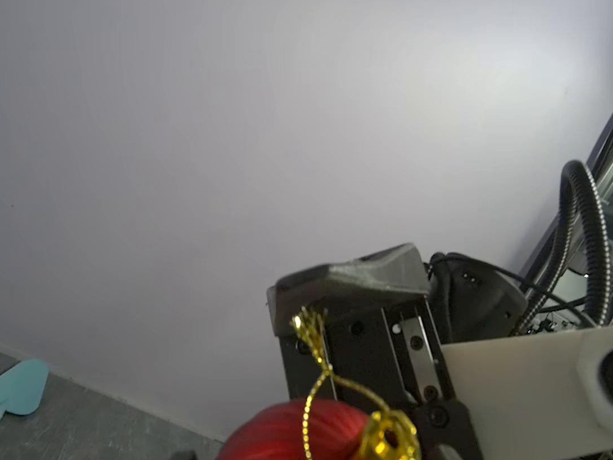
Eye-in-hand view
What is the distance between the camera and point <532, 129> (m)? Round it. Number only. 0.63
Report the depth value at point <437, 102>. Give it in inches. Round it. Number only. 24
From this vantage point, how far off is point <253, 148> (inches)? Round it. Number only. 24
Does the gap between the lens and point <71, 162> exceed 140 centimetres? no
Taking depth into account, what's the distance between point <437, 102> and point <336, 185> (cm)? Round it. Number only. 20
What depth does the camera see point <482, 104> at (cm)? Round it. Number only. 62
